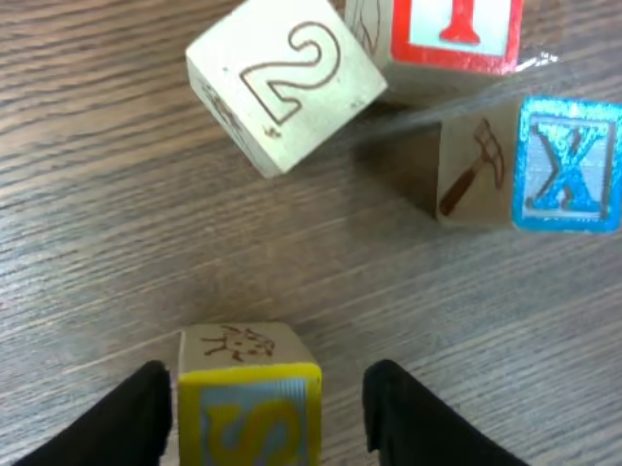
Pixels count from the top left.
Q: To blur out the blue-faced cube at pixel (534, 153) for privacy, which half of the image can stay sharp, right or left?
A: left
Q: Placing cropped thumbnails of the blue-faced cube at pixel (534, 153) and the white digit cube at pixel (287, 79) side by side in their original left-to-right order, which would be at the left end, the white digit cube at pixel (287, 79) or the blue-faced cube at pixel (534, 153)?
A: the white digit cube
